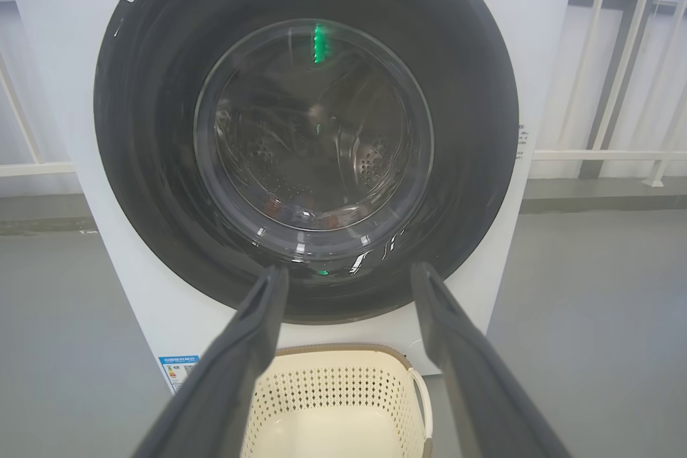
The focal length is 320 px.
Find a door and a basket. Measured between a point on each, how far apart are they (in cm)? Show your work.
Door: at (149, 150), depth ≈ 35.0 cm
Basket: at (333, 387), depth ≈ 54.5 cm
Offset in the image plane ≈ 41.1 cm
Depth offset = 54.5 − 35.0 = 19.5 cm
Distance = √(offset in the image plane² + depth offset²) = √(41.1² + 19.5²) = 45.5 cm
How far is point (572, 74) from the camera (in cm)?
113.2
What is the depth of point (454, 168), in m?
0.393
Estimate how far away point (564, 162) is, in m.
1.320
